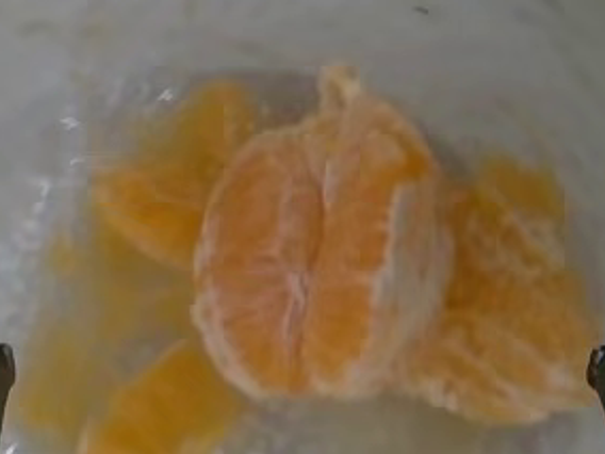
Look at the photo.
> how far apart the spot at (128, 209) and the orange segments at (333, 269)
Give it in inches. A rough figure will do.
2
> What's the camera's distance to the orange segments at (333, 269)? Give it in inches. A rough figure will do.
6
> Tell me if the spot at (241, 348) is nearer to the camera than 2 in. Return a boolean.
False
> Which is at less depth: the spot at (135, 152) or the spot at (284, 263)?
spot at (284, 263)
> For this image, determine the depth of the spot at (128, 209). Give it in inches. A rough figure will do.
7
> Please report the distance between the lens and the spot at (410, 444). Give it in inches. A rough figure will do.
7
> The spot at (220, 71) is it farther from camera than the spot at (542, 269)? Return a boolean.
True
